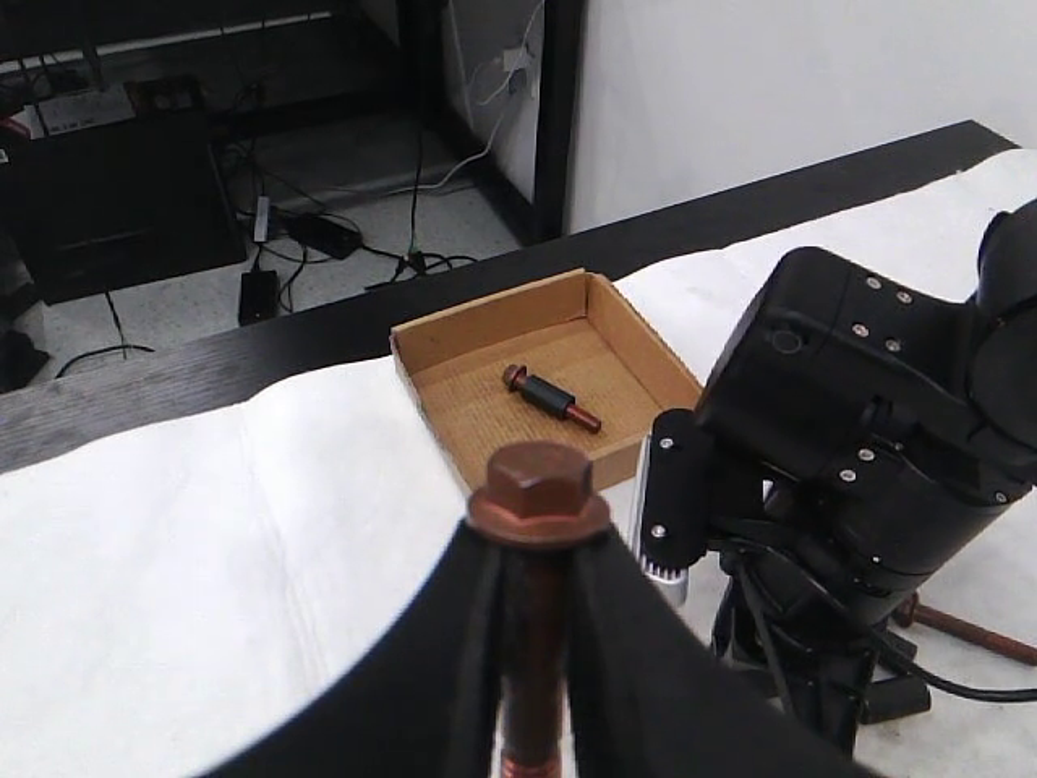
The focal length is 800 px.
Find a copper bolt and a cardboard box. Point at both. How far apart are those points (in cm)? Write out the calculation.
Copper bolt: at (998, 641), depth ≈ 41.7 cm
Cardboard box: at (571, 328), depth ≈ 59.3 cm
Difference across the image ≈ 26.8 cm
Depth difference = 59.3 − 41.7 = 17.6 cm
Total distance = √(difference across the image² + depth difference²) = √(26.8² + 17.6²) = 32.1 cm
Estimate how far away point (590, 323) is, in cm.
59.4
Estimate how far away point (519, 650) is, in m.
0.110
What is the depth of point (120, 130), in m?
1.551
